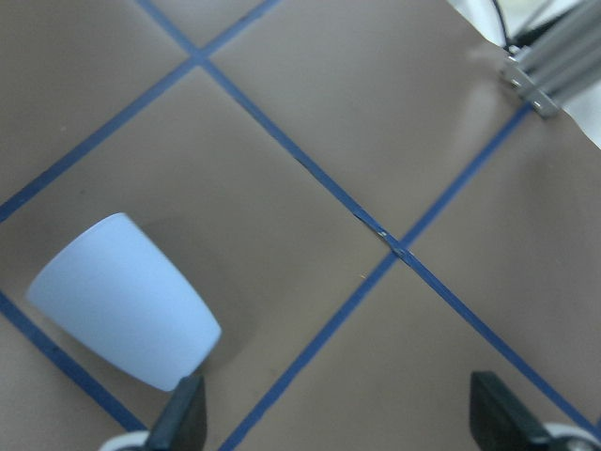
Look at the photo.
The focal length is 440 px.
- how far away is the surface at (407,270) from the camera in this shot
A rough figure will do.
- About 15 in.
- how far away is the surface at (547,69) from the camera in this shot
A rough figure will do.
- About 17 in.
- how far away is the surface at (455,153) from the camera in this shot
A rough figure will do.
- About 16 in.
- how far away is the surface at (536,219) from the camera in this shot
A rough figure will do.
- About 17 in.
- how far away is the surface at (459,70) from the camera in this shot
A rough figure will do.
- About 17 in.
